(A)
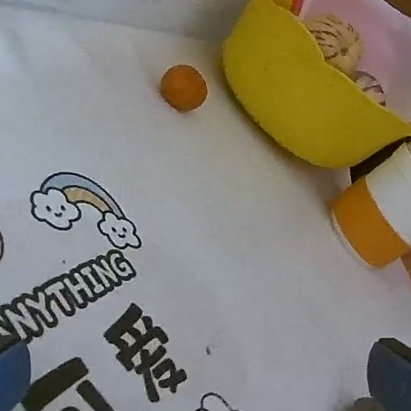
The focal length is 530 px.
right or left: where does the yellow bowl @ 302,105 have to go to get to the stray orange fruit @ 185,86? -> Left
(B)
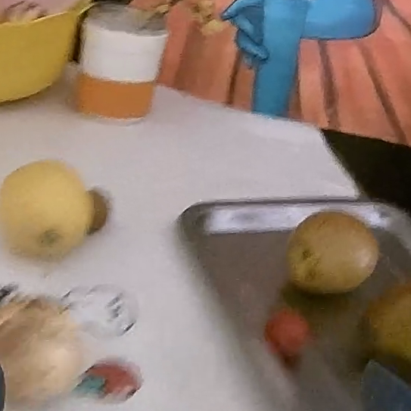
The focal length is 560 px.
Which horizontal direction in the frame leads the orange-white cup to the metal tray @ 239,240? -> Right
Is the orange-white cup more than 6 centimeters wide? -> Yep
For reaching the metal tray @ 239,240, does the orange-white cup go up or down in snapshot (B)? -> Down
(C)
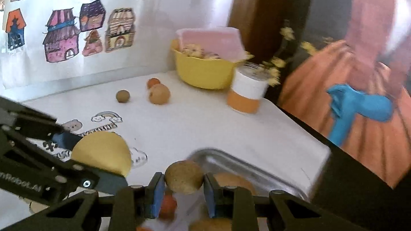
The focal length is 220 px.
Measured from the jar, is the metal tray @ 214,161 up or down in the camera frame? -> Down
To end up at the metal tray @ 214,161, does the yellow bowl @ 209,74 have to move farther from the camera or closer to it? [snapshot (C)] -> Closer
